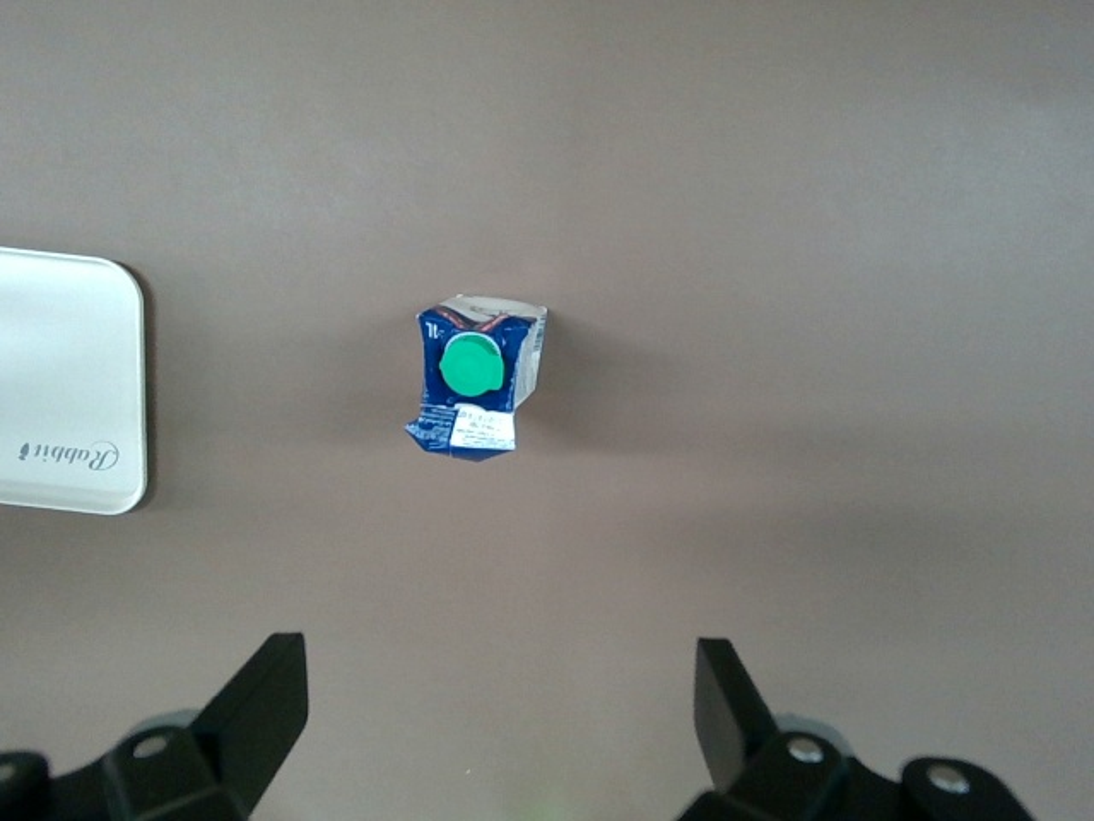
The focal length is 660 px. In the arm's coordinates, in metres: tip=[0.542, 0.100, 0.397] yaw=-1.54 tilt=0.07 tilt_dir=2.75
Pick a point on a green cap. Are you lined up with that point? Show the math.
Green cap: pixel (472, 366)
Where the gripper would land: (547, 398)
Error right in the image ~ -0.035 m
Error up in the image ~ 0.048 m
Image right, in the arm's axes = (cos(yaw), sin(yaw)) = (cos(-1.54), sin(-1.54)) = (0.031, -1.000)
Image up, in the arm's axes = (-sin(yaw), cos(yaw)) = (1.000, 0.031)
Move = error right * image right + error up * image up = -0.035 * (0.031, -1.000) + 0.048 * (1.000, 0.031) = (0.047, 0.036) m
Target = tip + move = (0.542, 0.100) + (0.047, 0.036) = (0.589, 0.136) m
Distance to move = sqrt(0.047**2 + 0.036**2) = 0.059 m
Lined up (within 0.02 m)? 0.059 >= 0.02, so no
